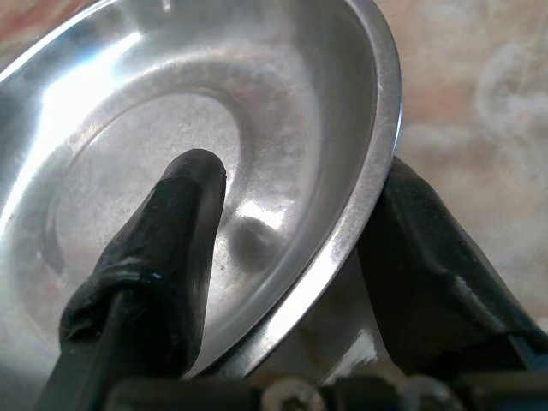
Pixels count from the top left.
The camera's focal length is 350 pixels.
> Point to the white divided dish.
I don't see a white divided dish.
> Estimate the camera's range to the dish @ (128,137). Tell me briefly.
About 16.3 cm from the camera.
